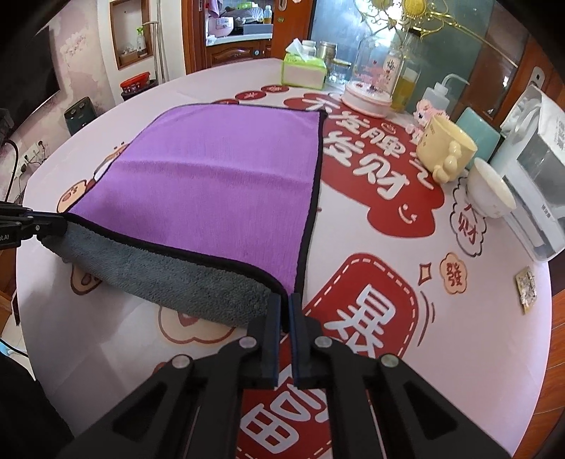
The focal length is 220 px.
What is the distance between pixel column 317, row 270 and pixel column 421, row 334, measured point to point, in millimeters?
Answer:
119 mm
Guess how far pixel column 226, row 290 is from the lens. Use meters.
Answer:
0.135 m
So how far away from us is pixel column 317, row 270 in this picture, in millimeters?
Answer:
183 mm
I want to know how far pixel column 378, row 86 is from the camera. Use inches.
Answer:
13.0 in
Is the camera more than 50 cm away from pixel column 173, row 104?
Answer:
Nope
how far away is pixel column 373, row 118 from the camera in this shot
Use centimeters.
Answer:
35.7 cm
